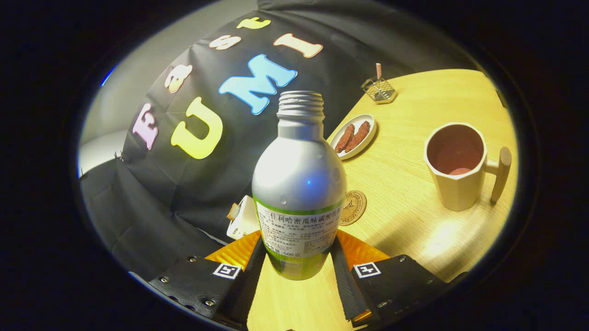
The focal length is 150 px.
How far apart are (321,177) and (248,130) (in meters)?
0.701

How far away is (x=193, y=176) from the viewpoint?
0.682m

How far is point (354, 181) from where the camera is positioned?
38.7cm

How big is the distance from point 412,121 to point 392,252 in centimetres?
38.0

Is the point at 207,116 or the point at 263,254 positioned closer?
the point at 263,254

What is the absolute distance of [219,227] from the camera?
0.788 m

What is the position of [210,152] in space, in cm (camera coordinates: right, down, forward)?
(-45.6, -11.2, 67.1)

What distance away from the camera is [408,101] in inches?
13.94

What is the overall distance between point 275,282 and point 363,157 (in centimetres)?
48.1

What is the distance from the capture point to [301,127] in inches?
3.15

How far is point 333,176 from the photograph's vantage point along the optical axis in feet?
0.270

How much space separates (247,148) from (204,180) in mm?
313

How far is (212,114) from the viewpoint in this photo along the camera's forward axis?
2.051ft

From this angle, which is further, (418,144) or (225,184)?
(225,184)

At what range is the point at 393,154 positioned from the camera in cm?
32.3

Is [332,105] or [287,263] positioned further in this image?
[332,105]

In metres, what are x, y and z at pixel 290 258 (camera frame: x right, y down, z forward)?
(-0.007, 0.079, 0.100)

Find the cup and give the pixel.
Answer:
[455,165]

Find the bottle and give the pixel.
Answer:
[299, 193]
